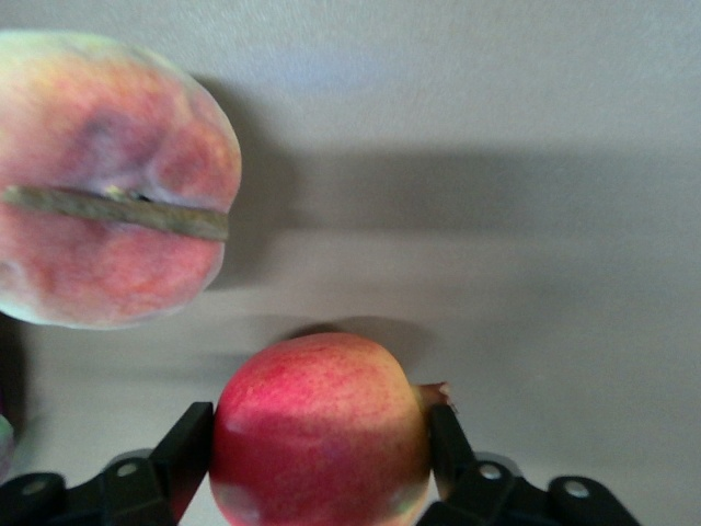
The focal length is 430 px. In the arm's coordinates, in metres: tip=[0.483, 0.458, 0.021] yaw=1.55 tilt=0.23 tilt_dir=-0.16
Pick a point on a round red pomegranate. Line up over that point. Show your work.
Round red pomegranate: at (323, 429)
Spot straight below the gripper: (329, 381)
Gap right in the image ≈ 0.004 m
Gap up in the image ≈ 0.023 m (measured parallel to the ground, though from here the point appears below the landing spot)
Image right, in the arm's axes = (cos(yaw), sin(yaw)) = (cos(1.55), sin(1.55)) = (0.021, 1.000)
Image up, in the arm's axes = (-sin(yaw), cos(yaw)) = (-1.000, 0.021)
Move = gap right × image right + gap up × image up = 0.004 × (0.021, 1.000) + 0.023 × (-1.000, 0.021) = (-0.023, 0.004) m
Goal = tip + move = (0.483, 0.458) + (-0.023, 0.004) = (0.460, 0.462) m
Length of the move = √((-0.023)² + 0.004²) = 0.023 m
Lined up to begin with (within 0.02 m)? 0.023 ≥ 0.02, so no
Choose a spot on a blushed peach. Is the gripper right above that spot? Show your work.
Blushed peach: at (105, 207)
Spot straight below the gripper: (329, 381)
Gap right in the image ≈ -0.044 m
Gap up in the image ≈ 0.092 m
Image right, in the arm's axes = (cos(yaw), sin(yaw)) = (cos(1.55), sin(1.55)) = (0.021, 1.000)
Image up, in the arm's axes = (-sin(yaw), cos(yaw)) = (-1.000, 0.021)
Move = gap right × image right + gap up × image up = -0.044 × (0.021, 1.000) + 0.092 × (-1.000, 0.021) = (-0.093, -0.042) m
Goal = tip + move = (0.483, 0.458) + (-0.093, -0.042) = (0.390, 0.416) m
Length of the move = √((-0.093)² + (-0.042)²) = 0.102 m
Lined up (within 0.02 m)? 0.102 ≥ 0.02, so no
